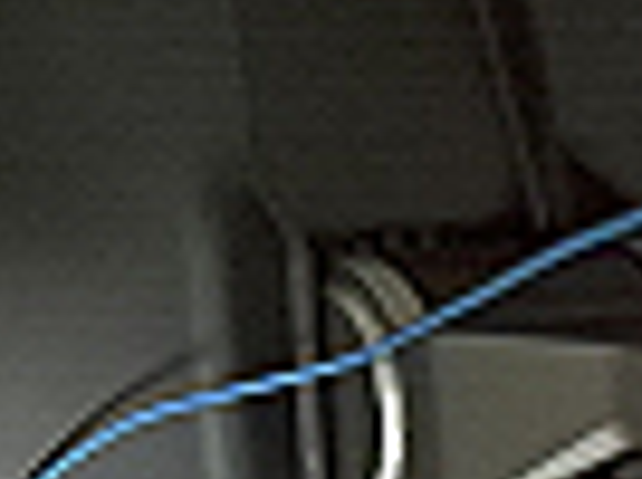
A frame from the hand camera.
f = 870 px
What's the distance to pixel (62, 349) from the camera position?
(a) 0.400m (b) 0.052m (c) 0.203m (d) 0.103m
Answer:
a
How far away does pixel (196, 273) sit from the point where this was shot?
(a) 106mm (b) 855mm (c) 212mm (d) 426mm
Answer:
d
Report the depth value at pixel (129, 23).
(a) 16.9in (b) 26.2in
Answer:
a
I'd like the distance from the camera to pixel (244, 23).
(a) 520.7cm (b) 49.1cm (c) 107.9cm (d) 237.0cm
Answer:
b
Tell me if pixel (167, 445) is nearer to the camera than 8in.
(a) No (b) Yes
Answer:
a
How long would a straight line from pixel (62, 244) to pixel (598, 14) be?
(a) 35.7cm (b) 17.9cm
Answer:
a
